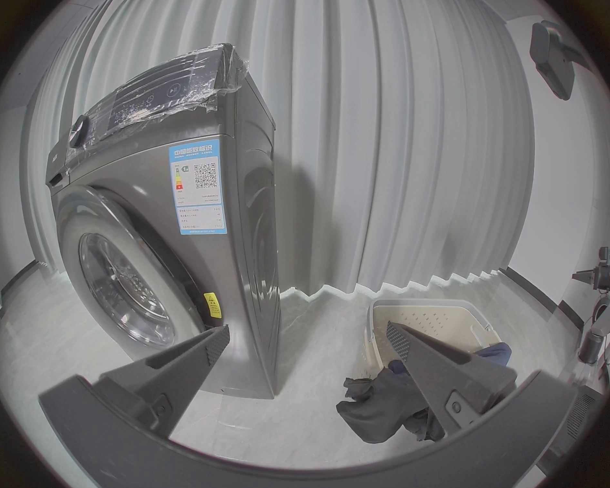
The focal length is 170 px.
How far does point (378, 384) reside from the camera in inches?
10.03

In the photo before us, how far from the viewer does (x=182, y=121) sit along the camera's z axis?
0.436 feet

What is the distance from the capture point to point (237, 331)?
0.877 ft

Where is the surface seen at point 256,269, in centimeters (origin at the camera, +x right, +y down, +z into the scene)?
(-8.9, 4.6, 30.1)

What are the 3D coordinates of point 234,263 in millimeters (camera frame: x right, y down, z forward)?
(-93, 26, 213)

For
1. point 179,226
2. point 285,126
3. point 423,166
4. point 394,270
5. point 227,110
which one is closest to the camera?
point 227,110

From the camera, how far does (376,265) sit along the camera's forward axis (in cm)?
91.0

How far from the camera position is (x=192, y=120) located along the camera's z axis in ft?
0.441

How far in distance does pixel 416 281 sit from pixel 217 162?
4.150ft

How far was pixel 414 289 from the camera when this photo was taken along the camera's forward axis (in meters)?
1.003

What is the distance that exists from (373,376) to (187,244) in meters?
0.411

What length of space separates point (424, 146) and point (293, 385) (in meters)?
1.207

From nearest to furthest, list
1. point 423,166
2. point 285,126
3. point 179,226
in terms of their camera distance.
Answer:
point 179,226 < point 285,126 < point 423,166

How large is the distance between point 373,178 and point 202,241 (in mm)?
724

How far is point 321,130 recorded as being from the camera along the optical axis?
596mm

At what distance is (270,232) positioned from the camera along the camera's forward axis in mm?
458

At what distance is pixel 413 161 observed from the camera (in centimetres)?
72.9

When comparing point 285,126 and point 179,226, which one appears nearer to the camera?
point 179,226

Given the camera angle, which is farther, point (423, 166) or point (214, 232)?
point (423, 166)

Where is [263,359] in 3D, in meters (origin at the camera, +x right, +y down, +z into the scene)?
(-0.093, 0.262, 0.329)

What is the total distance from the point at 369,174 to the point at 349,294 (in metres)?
0.675

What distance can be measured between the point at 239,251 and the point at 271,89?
70.5cm

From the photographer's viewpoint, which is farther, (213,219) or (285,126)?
(285,126)
